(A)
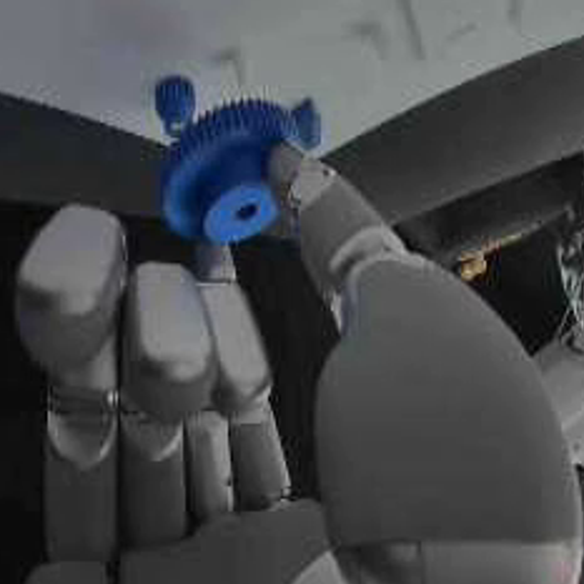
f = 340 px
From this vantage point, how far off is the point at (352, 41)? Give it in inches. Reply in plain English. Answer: From the viewpoint of this photo, the point at (352, 41) is 6.6 inches away.
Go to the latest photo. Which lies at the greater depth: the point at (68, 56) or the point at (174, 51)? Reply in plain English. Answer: Out of the point at (68, 56) and the point at (174, 51), the one further from the camera is the point at (174, 51).
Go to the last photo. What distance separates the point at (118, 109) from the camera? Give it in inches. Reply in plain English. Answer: The point at (118, 109) is at a depth of 6.3 inches.
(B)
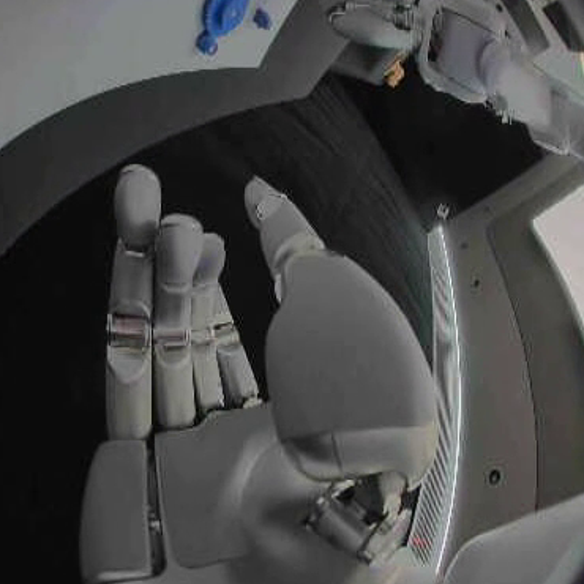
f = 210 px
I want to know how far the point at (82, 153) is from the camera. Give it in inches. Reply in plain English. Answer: Looking through the camera, the point at (82, 153) is about 5.5 inches away.
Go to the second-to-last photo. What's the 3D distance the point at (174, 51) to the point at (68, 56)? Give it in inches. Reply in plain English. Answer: A straight line from the point at (174, 51) to the point at (68, 56) would be 1.9 inches long.
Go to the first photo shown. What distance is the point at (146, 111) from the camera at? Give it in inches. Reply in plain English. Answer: The distance from the camera to the point at (146, 111) is 6.7 inches.
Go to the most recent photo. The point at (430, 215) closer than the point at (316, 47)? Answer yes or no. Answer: no
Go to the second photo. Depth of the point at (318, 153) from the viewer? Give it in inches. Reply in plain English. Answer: Along the camera's viewing axis, the point at (318, 153) is 53.8 inches out.
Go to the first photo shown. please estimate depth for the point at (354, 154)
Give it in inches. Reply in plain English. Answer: Relative to the camera, the point at (354, 154) sits at a depth of 12.7 inches.
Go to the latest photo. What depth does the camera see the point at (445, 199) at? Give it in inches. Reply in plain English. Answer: The point at (445, 199) sits 92.7 inches from the camera.
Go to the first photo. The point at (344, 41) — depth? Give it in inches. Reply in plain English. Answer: Seen from the camera, the point at (344, 41) lies at a depth of 6.6 inches.
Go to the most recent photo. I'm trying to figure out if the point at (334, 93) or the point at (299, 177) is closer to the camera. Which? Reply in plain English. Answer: In the depth comparison of the point at (334, 93) and the point at (299, 177), the closer one is the point at (299, 177).
